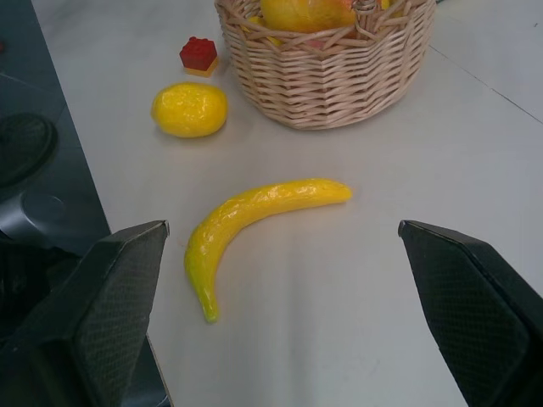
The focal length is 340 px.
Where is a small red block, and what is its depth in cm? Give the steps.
Location: (198, 54)
Endpoints: (181, 51), (215, 57)
Apparent size = √((215 − 181)² + (57 − 51)²) = 35 px
Physical size ≈ 4.0 cm
Depth = focal length × physical size ÷ apparent size = 340 × 4.0 ÷ 35 = 38.9 cm
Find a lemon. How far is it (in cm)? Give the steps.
Location: (189, 109)
Endpoints: (152, 109), (226, 109)
Apparent size = 226 − 152 = 74 px
Physical size ≈ 7.0 cm
Depth = focal length × physical size ÷ apparent size = 340 × 7.0 ÷ 74 = 32.2 cm
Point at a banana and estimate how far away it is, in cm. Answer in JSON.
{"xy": [249, 207], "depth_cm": 26.5}
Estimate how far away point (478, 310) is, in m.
0.07
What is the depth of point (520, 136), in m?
0.30
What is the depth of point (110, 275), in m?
0.07
